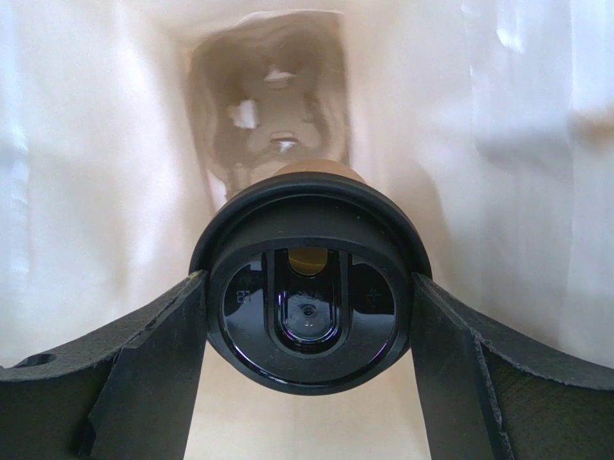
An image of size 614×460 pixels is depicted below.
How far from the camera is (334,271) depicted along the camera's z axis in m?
0.136

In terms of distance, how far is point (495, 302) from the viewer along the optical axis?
12.93 inches

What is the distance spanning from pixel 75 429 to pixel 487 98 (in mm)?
306

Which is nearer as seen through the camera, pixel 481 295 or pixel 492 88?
pixel 492 88

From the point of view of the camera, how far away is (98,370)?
0.070m

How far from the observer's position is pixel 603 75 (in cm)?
26.7

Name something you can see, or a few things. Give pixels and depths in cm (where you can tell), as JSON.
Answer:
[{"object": "coffee", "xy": [309, 277], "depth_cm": 14.0}, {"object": "bag", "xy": [70, 191]}]

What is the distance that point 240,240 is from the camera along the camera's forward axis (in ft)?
0.430

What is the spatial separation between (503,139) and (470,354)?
9.76 inches

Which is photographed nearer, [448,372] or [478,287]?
[448,372]

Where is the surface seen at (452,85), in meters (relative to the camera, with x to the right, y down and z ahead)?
(0.104, -0.104, 0.295)

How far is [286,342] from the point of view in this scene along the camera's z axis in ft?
0.467

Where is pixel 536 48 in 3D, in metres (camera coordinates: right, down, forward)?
(0.153, -0.121, 0.275)

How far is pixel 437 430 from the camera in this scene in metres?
0.114

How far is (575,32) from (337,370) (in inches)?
10.66

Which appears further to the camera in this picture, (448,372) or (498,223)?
(498,223)

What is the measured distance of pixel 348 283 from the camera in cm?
13.5

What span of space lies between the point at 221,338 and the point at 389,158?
0.223m
